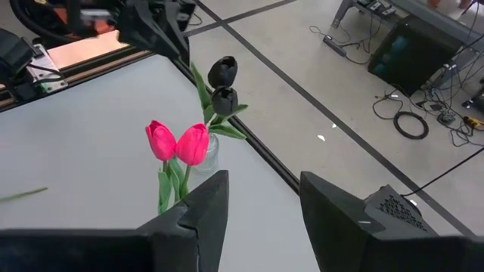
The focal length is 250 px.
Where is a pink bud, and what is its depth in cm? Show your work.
Position in the image: (192, 146)
Edges: (192, 126), (192, 165)
Size in the image = 165 - 126 = 39 px
Real size ≈ 4.4 cm
Distance = focal length · real size / size in the image = 250 · 4.4 / 39 = 28.2 cm
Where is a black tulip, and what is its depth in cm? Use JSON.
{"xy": [222, 72], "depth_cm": 29.5}
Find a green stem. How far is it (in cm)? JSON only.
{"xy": [10, 197], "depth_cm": 47.6}
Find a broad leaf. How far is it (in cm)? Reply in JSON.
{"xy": [222, 129], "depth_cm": 37.6}
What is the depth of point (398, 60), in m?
2.117
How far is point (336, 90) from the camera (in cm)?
211.6
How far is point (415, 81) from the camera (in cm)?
211.6
